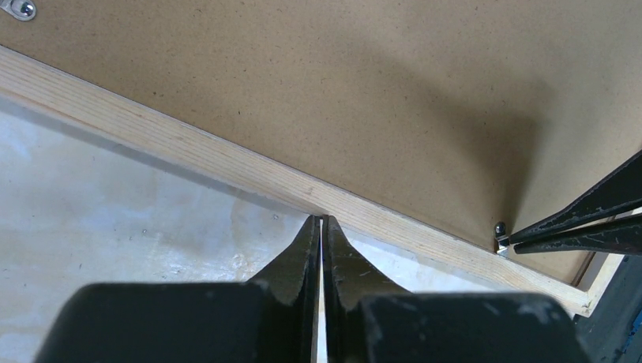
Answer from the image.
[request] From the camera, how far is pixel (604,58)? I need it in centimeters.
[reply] It's roughly 19.1 cm from the lens.
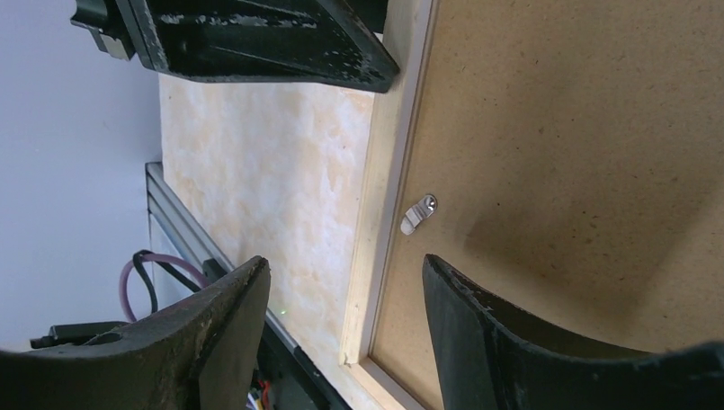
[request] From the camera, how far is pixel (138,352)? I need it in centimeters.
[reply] It's roughly 5.9 cm from the lens.
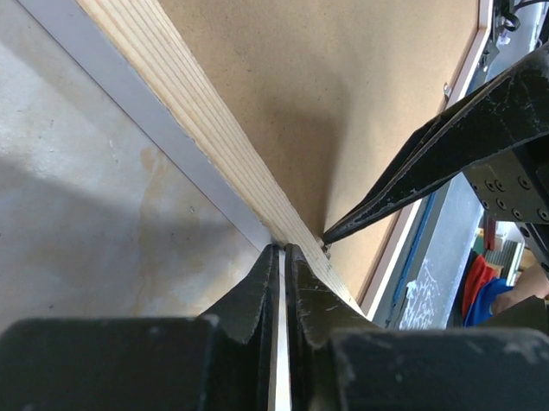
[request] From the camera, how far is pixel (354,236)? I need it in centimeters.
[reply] It's roughly 23.8 cm from the lens.
